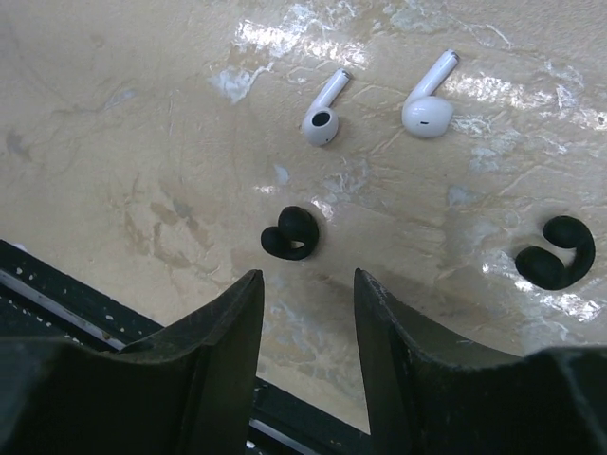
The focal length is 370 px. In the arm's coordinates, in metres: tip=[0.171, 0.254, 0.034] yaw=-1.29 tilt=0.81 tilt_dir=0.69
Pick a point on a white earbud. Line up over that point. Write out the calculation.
White earbud: at (427, 113)
Spot straight below the gripper: (328, 264)
Offset right in the picture ≈ 0.043 m
Offset up in the picture ≈ 0.062 m
Picture right, in the arm's axes = (cos(yaw), sin(yaw)) = (cos(-1.29), sin(-1.29)) = (0.277, -0.961)
Picture up, in the arm's axes = (-sin(yaw), cos(yaw)) = (0.961, 0.277)
Move = offset right · picture right + offset up · picture up = 0.043 · (0.277, -0.961) + 0.062 · (0.961, 0.277) = (0.071, -0.024) m
New position = tip + move = (0.171, 0.254) + (0.071, -0.024) = (0.242, 0.230) m
Length of the move = √(0.071² + (-0.024)²) = 0.075 m
Lined up to begin with (within 0.02 m)? 0.075 ≥ 0.02, so no
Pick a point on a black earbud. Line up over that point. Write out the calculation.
Black earbud: at (565, 232)
Spot straight below the gripper: (328, 264)
Offset right in the picture ≈ 0.090 m
Offset up in the picture ≈ 0.021 m
Picture right, in the arm's axes = (cos(yaw), sin(yaw)) = (cos(-1.29), sin(-1.29)) = (0.277, -0.961)
Picture up, in the arm's axes = (-sin(yaw), cos(yaw)) = (0.961, 0.277)
Move = offset right · picture right + offset up · picture up = 0.090 · (0.277, -0.961) + 0.021 · (0.961, 0.277) = (0.045, -0.081) m
New position = tip + move = (0.171, 0.254) + (0.045, -0.081) = (0.216, 0.173) m
Length of the move = √(0.045² + (-0.081)²) = 0.093 m
Lined up to begin with (within 0.02 m)? 0.093 ≥ 0.02, so no
